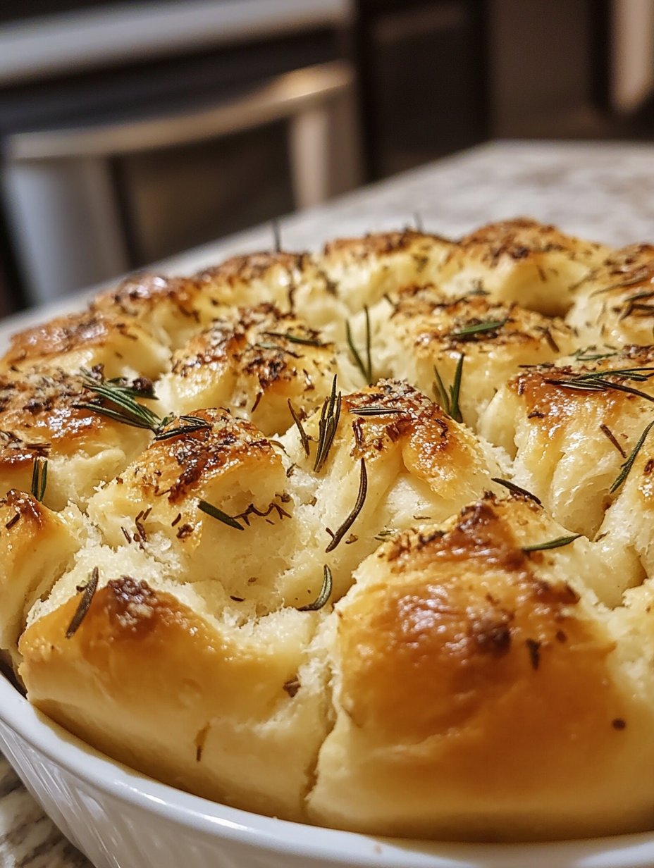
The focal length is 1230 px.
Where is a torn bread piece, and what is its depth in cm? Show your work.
Position in the image: (454, 344)
Endpoints: (352, 339), (571, 351)
Apparent size = √((571 − 352)² + (351 − 339)²) = 219 px
True size ≈ 5.4 cm
Distance from the camera = focal length × true size ÷ apparent size = 1230 × 5.4 ÷ 219 = 30.3 cm
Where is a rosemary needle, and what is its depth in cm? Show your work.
Position in the image: (328, 426)
Endpoints: (318, 471), (335, 375)
Apparent size = √((335 − 318)² + (471 − 375)²) = 97 px
True size ≈ 2.2 cm
Distance from the camera = focal length × true size ÷ apparent size = 1230 × 2.2 ÷ 97 = 27.9 cm
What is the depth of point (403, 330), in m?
0.31
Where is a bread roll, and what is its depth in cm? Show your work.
Position in the image: (182, 684)
Endpoints: (41, 611), (314, 752)
Apparent size = √((314 − 41)² + (752 − 611)²) = 307 px
True size ≈ 6.0 cm
Distance from the camera = focal length × true size ÷ apparent size = 1230 × 6.0 ÷ 307 = 24.0 cm
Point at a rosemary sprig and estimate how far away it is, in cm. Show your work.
Position in the image: (134, 408)
Endpoints: (84, 386), (206, 428)
Apparent size = √((206 − 84)² + (428 − 386)²) = 129 px
True size ≈ 3.0 cm
Distance from the camera = focal length × true size ÷ apparent size = 1230 × 3.0 ÷ 129 = 28.6 cm
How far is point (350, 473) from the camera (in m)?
0.26
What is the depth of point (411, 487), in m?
0.26
